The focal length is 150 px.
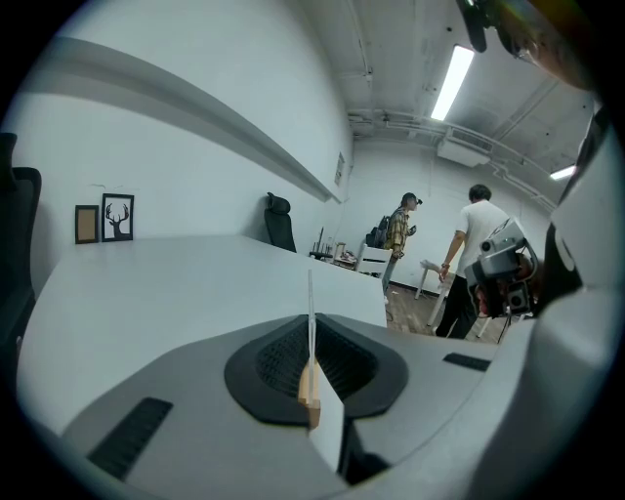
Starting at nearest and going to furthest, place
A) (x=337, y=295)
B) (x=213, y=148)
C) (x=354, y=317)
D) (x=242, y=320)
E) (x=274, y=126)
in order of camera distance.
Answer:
(x=242, y=320) < (x=354, y=317) < (x=337, y=295) < (x=213, y=148) < (x=274, y=126)

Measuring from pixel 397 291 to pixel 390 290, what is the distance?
0.169 meters

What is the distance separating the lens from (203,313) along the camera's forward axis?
233mm

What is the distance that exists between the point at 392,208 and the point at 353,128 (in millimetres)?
1734

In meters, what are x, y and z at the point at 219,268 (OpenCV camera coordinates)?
(-0.303, 0.067, 0.436)

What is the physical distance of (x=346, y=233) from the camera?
295.9 cm

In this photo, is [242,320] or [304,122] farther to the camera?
[304,122]

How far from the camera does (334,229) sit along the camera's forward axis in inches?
115.87

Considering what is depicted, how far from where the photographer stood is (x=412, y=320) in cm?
155.8

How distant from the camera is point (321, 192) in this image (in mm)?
2156

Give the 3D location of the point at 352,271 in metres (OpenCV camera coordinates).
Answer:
(0.198, 0.119, 0.700)

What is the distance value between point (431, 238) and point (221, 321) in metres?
3.236

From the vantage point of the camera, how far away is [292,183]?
4.809ft

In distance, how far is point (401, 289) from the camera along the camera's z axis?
251.6 centimetres

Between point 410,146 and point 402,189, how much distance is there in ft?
3.098

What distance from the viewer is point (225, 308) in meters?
0.270

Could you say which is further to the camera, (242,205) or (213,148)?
(242,205)
